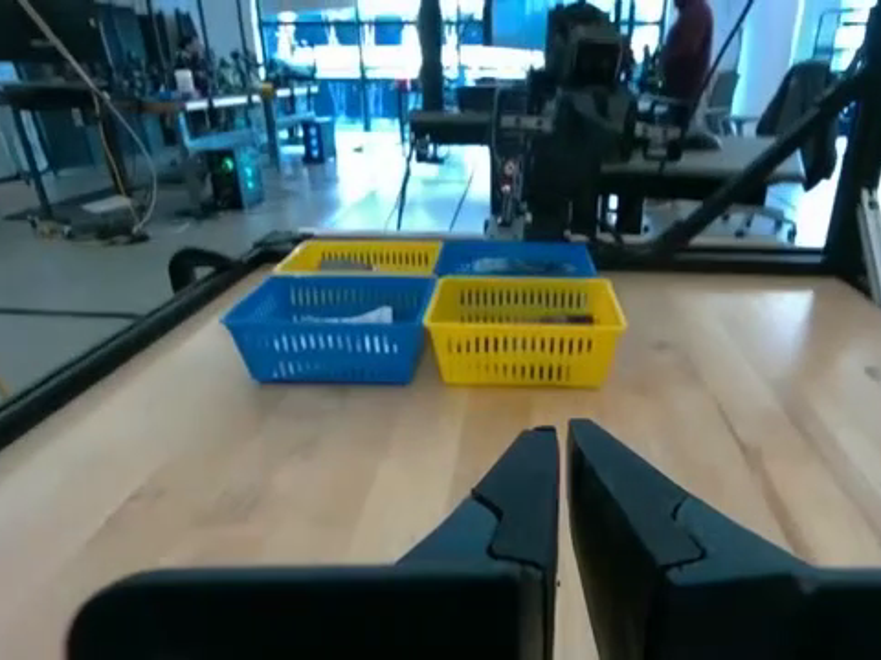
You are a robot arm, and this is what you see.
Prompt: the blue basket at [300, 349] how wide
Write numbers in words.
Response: fifteen centimetres

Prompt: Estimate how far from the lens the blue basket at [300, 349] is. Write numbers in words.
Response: forty-six centimetres

